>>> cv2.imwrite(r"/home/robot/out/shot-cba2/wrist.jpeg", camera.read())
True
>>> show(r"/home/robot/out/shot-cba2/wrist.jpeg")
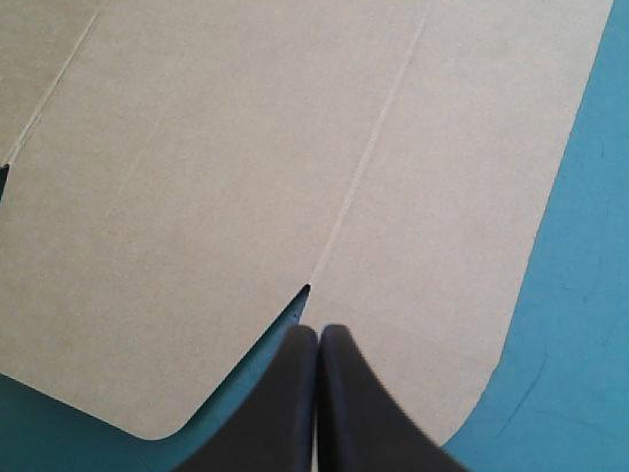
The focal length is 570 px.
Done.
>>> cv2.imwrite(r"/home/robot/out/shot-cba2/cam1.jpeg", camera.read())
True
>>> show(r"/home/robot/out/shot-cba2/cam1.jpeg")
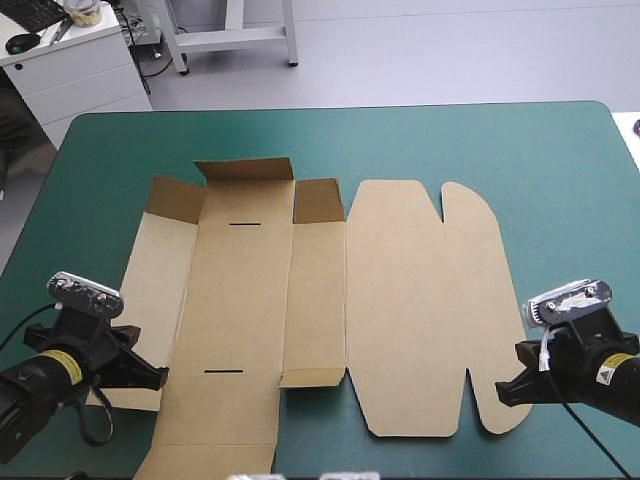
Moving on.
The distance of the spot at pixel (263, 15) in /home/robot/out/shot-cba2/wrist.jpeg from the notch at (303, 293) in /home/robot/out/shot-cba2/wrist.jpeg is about 16.8cm.
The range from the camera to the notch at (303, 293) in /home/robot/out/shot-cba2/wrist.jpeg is 29.6cm.
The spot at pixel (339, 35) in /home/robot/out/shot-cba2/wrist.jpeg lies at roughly 33.1cm from the camera.
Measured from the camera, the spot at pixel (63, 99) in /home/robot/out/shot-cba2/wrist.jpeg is 32.4cm away.
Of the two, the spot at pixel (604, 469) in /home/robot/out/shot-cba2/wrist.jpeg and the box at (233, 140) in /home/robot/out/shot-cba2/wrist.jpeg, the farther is the box at (233, 140) in /home/robot/out/shot-cba2/wrist.jpeg.
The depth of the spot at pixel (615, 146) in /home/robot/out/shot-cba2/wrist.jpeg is 31.1cm.
